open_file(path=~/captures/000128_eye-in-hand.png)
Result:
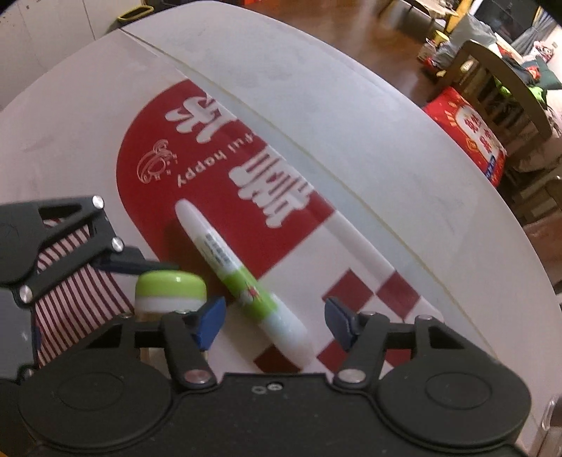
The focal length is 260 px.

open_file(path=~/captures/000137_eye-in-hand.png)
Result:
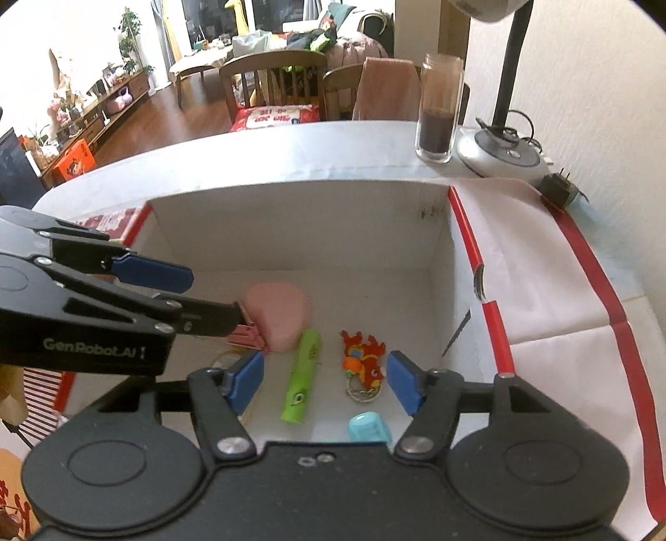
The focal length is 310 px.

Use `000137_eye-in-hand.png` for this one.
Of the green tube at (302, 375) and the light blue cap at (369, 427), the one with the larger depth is the green tube.
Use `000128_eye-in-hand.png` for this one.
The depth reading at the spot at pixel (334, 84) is 25.8 cm.
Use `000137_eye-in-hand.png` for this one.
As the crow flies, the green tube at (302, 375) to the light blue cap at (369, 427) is 6.8 cm.
